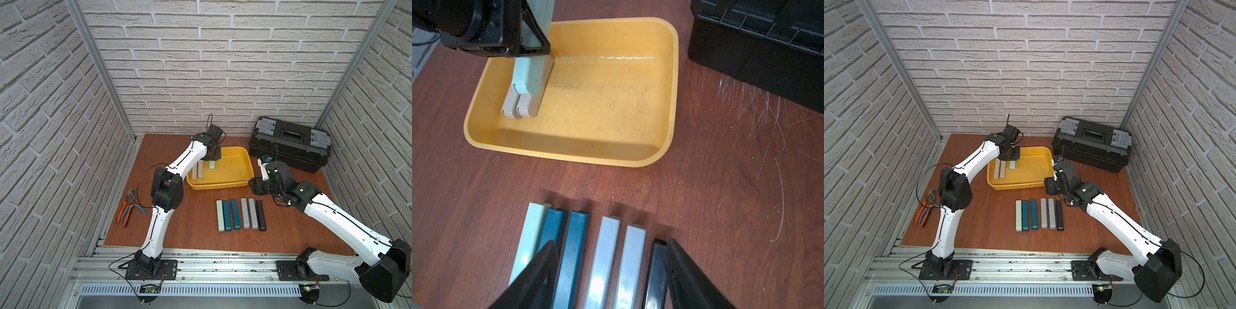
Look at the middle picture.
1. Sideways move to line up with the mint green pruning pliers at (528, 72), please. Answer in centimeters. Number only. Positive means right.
-12.3
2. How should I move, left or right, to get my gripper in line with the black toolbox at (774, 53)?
right
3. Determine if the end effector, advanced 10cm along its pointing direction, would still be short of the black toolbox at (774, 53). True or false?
True.
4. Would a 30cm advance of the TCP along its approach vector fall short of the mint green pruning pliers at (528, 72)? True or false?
False.
